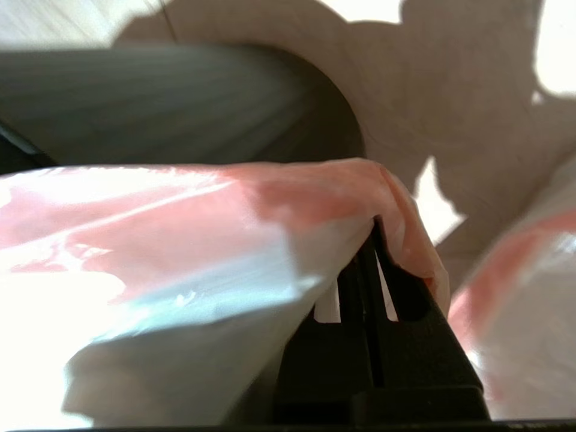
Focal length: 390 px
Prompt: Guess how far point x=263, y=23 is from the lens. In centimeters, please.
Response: about 29.8 cm

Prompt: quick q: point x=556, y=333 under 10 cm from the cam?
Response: no

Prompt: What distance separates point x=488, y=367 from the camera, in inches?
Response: about 9.5 in

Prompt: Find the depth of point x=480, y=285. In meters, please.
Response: about 0.243 m

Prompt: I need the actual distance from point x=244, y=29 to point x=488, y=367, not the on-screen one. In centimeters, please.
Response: about 30.1 cm

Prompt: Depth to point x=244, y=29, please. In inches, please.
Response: about 12.0 in

